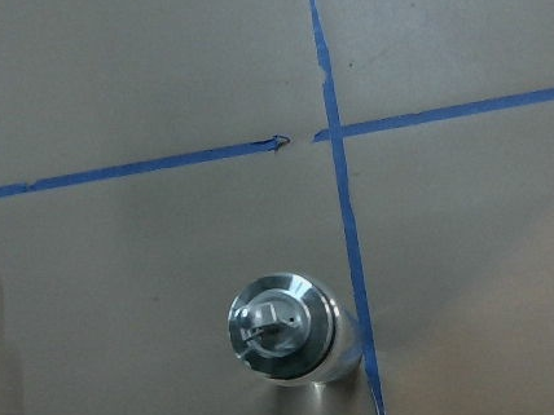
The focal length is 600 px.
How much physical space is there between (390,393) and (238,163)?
8.53 inches

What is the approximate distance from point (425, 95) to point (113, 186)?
26.7cm

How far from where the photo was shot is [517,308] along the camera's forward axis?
0.427 meters

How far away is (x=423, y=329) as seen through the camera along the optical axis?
435 mm

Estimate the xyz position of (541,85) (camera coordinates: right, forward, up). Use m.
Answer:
(0.211, 0.468, 0.097)

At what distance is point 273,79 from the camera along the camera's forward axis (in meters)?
0.509

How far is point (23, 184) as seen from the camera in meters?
0.521

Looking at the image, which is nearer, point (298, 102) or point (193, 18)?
point (298, 102)

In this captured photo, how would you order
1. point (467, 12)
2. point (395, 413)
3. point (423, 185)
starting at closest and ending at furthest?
point (395, 413) → point (423, 185) → point (467, 12)

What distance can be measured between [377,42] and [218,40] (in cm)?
13.6

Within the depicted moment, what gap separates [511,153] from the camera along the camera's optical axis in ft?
1.502

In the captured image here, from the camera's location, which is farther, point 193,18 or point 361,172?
point 193,18

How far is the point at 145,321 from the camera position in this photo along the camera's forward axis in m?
0.472

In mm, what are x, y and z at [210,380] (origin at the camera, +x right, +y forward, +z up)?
(-50, 452, -131)

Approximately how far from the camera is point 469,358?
424 mm

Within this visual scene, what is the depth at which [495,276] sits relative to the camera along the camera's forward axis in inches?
17.17

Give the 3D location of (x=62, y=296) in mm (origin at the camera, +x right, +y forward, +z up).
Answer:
(-171, 489, -72)

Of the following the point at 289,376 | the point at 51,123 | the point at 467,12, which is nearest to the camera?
the point at 289,376

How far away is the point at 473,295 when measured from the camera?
43.5 centimetres

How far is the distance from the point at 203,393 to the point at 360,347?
0.404 feet

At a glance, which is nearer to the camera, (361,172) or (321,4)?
(361,172)

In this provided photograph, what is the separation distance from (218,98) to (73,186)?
14.2 centimetres

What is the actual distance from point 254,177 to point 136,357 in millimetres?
168
